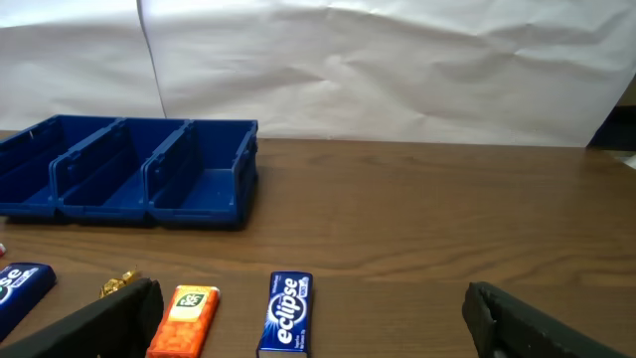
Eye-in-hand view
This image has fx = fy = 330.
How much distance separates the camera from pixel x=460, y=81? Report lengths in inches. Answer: The depth is 21.7 inches.
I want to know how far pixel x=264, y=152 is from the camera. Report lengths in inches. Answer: 22.2 inches or so.
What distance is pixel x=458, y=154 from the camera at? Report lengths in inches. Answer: The camera is 22.9 inches from pixel x=458, y=154.
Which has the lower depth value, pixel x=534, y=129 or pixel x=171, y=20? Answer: Pixel x=171, y=20 is nearer.
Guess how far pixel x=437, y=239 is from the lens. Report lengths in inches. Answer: Around 14.9 inches.
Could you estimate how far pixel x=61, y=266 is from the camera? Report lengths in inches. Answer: Somewhere near 12.8 inches.
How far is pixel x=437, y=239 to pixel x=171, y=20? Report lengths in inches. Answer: 19.8 inches or so.
